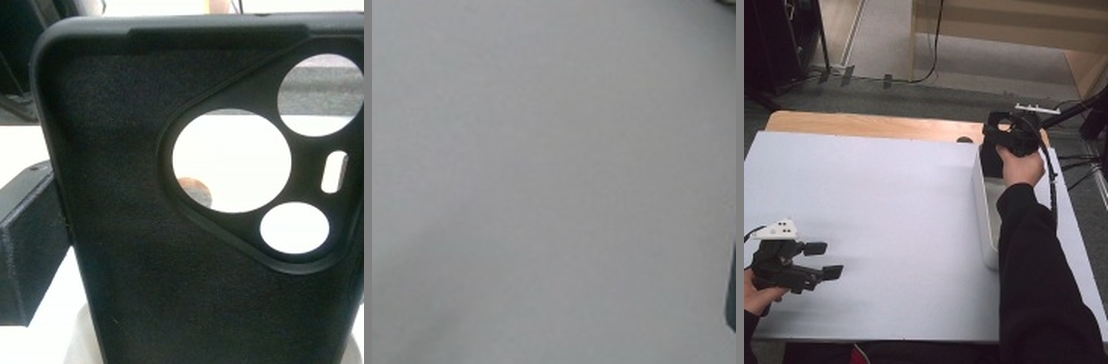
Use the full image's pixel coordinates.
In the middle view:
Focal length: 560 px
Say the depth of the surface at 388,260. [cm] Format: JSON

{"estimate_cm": 16.7}

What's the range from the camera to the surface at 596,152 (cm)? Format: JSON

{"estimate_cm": 23.8}

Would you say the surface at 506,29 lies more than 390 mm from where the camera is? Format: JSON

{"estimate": false}

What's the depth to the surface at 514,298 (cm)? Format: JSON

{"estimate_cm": 17.9}

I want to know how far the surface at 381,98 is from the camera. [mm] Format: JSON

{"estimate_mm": 203}

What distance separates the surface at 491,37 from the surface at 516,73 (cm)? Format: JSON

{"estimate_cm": 2.2}

